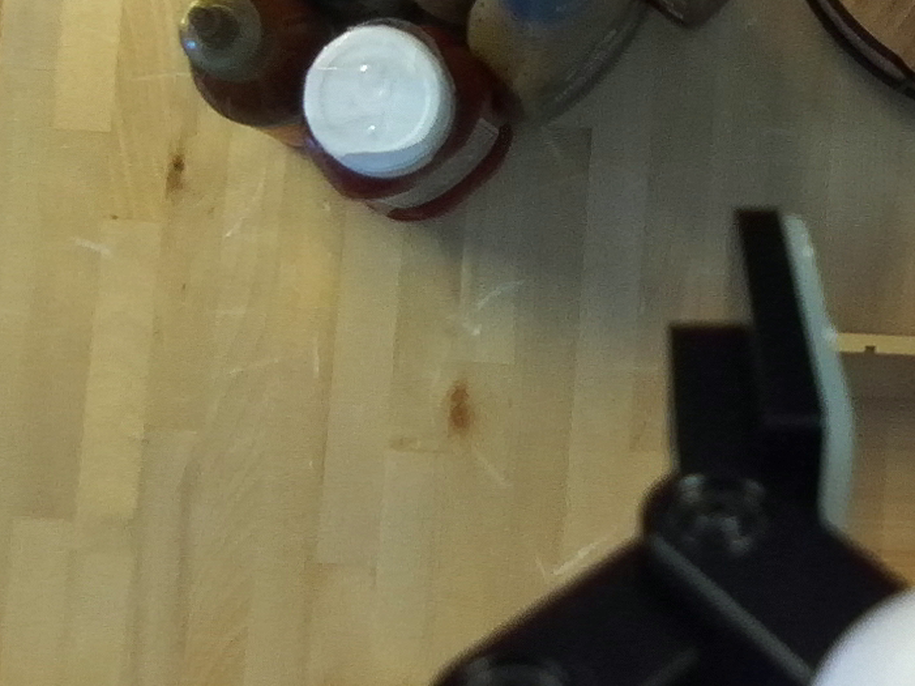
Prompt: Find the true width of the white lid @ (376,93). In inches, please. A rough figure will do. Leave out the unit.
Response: 2

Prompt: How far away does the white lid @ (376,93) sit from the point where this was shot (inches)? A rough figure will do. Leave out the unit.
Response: 19

